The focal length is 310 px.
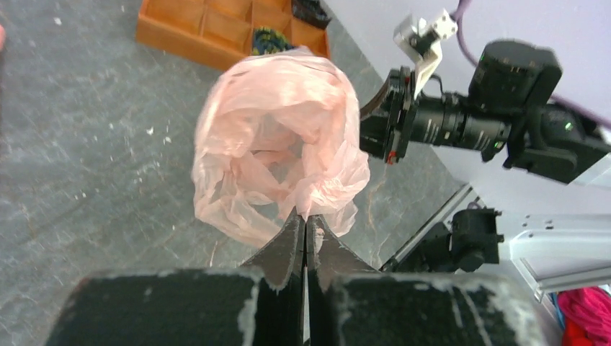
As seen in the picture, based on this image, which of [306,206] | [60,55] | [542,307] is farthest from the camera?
[542,307]

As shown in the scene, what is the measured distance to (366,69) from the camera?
31.51 inches

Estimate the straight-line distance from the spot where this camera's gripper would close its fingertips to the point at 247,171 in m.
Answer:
0.06

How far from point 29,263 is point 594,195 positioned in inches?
36.14

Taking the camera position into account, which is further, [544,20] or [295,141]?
[544,20]

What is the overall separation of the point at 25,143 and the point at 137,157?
0.362 feet

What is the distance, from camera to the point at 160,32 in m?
0.47

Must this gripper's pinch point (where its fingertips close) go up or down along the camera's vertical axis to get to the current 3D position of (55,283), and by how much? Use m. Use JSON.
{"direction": "down", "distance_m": 0.089}

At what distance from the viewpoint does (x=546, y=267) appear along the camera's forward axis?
738mm

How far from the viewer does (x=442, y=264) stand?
535mm

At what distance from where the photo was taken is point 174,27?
0.51 m

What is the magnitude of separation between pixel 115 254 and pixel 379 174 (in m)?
0.47

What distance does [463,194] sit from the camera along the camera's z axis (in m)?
0.76

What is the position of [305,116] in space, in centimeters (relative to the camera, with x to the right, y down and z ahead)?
(-0.3, -3.5, 18.9)

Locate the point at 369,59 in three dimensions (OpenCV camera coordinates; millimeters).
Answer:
(164, -319, 865)

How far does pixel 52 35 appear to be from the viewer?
1.363 feet

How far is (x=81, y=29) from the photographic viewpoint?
44.0 cm

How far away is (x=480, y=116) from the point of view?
33.2 centimetres

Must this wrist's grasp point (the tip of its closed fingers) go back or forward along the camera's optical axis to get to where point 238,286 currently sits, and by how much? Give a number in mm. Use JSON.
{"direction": "back", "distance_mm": 117}

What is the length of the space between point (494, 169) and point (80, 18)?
0.86m

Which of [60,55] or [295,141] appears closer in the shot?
[295,141]

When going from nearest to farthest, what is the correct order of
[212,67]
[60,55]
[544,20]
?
[60,55]
[212,67]
[544,20]

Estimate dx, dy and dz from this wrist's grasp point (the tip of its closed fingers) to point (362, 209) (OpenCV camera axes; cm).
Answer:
(9.5, 4.5, 41.4)

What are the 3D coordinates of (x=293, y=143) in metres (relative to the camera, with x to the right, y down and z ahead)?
(-0.011, -0.020, 0.199)

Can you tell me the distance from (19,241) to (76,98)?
187mm

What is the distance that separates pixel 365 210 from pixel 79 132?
1.453 feet
